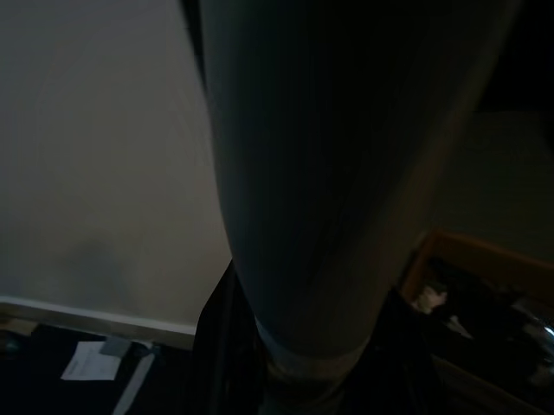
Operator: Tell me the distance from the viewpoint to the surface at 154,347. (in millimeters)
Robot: About 868 mm.
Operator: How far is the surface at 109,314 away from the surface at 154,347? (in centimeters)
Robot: Around 14 cm.
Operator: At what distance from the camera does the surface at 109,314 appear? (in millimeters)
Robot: Close to 856 mm.
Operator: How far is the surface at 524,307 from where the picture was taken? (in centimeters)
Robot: The surface at 524,307 sits about 69 cm away.
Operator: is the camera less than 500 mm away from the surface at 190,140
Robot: yes
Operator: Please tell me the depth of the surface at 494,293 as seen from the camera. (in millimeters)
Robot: Approximately 748 mm.
